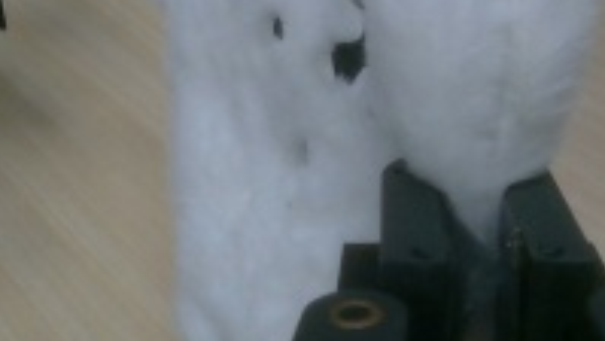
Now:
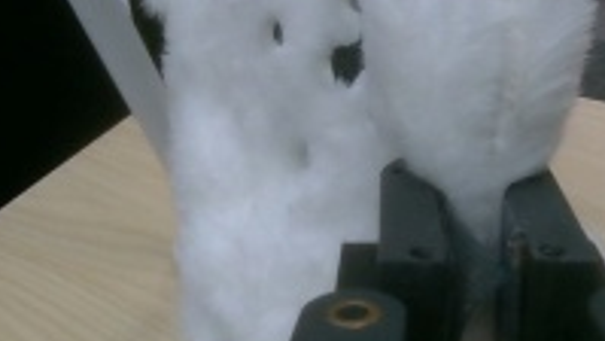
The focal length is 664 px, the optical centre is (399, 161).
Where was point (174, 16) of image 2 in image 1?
moved
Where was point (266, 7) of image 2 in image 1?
moved
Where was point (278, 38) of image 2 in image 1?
moved
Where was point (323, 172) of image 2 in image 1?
moved
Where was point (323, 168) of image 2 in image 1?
moved
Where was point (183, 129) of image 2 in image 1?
moved
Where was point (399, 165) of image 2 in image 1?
moved
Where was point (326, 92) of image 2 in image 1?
moved
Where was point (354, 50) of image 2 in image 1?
moved
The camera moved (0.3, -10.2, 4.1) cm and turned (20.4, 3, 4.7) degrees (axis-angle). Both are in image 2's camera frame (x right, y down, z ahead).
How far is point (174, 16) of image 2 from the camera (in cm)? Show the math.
Match in image 1: it moved, so can't triangulate
Depth ≈ 16.3 cm
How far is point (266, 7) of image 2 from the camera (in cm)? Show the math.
Match in image 1: it moved, so can't triangulate
Depth ≈ 12.7 cm
